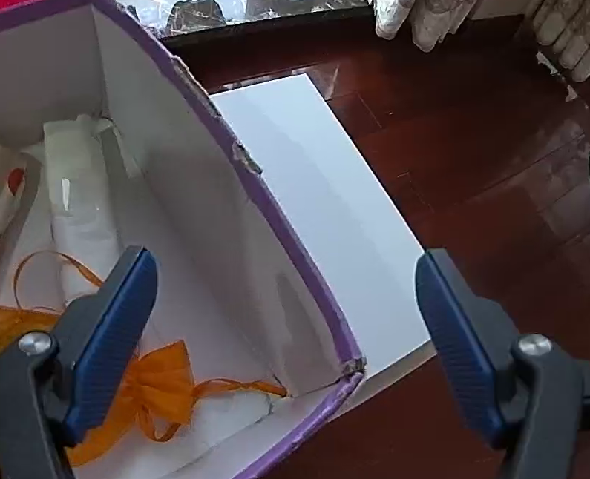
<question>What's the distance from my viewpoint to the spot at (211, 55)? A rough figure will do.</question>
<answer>41 inches.</answer>
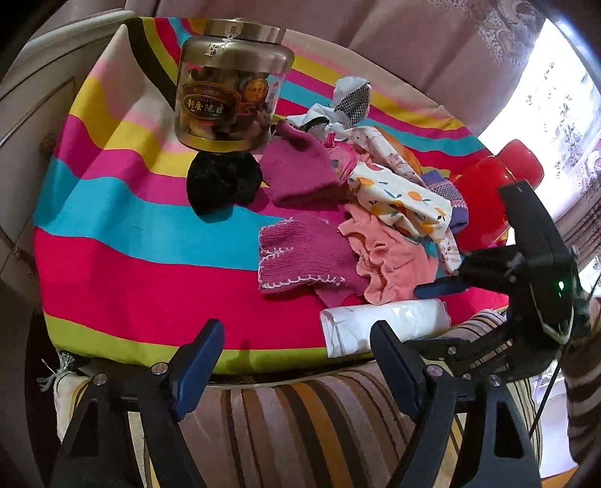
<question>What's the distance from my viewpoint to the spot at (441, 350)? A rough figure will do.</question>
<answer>6 inches.</answer>
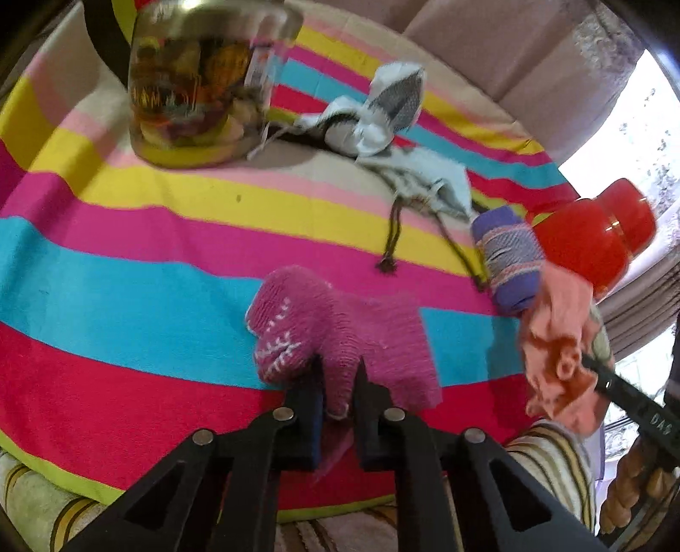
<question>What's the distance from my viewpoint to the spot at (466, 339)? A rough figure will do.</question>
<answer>8 inches.</answer>
